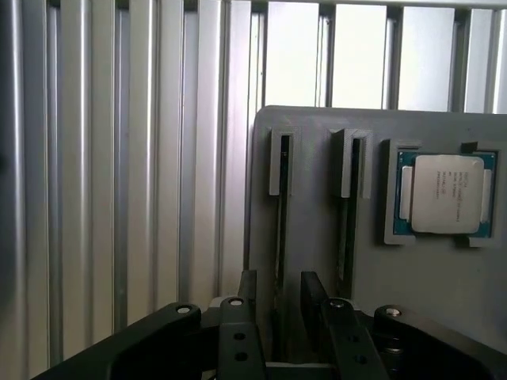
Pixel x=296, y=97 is 0.0cm above the table.
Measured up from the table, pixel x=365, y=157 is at 3.1cm.
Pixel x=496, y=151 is 1.9cm above the table.
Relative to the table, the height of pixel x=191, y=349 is 9.2cm.
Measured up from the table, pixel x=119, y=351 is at 11.0cm.
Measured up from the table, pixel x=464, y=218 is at 2.2cm.
